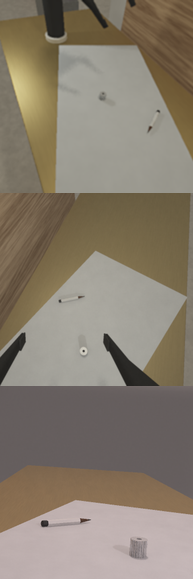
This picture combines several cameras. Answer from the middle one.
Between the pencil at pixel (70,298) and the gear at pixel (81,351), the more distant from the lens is the pencil.
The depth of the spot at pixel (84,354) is 34.8 cm.
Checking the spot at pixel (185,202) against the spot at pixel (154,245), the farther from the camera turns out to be the spot at pixel (185,202).
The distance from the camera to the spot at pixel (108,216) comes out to 63.7 cm.
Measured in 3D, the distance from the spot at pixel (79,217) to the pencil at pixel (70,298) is 44.5 cm.
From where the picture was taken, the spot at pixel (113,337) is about 39.3 cm away.
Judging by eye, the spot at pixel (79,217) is 63.9 cm from the camera.
